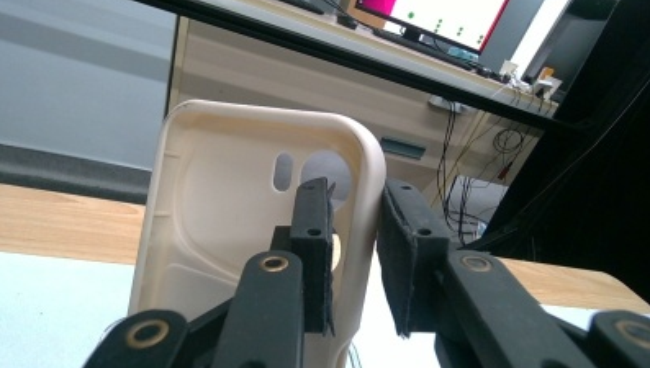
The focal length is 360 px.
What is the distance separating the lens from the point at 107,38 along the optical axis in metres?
1.040

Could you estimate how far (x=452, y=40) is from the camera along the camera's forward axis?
63.31 inches

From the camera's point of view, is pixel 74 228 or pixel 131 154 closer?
pixel 74 228

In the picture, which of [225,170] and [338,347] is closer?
[338,347]

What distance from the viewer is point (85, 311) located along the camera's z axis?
20.4 cm

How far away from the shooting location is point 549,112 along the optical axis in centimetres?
143.9

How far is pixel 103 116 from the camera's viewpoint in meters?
1.153

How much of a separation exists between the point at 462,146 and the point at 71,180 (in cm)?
148.5

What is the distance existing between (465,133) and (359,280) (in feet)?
5.056

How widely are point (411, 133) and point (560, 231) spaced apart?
67.2 cm

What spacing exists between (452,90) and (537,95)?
2.413ft

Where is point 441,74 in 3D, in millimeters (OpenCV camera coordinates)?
(426, -403, 1313)

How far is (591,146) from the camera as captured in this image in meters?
1.189

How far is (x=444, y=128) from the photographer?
147.1 cm

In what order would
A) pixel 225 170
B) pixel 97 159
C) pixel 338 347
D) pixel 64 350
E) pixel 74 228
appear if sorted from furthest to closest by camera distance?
1. pixel 97 159
2. pixel 74 228
3. pixel 64 350
4. pixel 225 170
5. pixel 338 347

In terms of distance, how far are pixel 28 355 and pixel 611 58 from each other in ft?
4.917

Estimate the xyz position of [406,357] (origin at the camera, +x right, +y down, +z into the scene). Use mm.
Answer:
(59, 125, 255)

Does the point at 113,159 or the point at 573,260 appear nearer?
the point at 113,159

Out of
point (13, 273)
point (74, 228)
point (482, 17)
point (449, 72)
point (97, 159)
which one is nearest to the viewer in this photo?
point (13, 273)

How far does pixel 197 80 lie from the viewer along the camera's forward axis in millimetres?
1192

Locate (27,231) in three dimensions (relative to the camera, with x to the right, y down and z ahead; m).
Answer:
(-0.222, 0.035, 0.258)

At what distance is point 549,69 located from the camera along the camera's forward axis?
184.0 centimetres

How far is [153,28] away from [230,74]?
261mm
